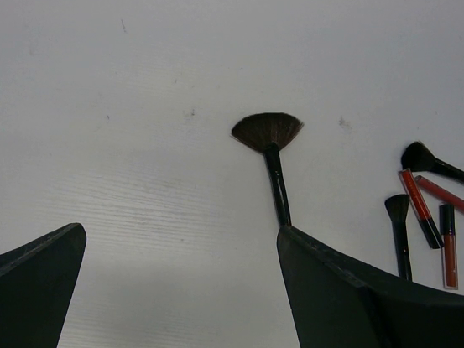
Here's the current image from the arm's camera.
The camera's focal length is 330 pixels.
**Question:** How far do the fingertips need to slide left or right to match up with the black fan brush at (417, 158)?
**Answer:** right: 283 mm

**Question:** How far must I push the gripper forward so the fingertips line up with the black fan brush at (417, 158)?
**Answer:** 209 mm

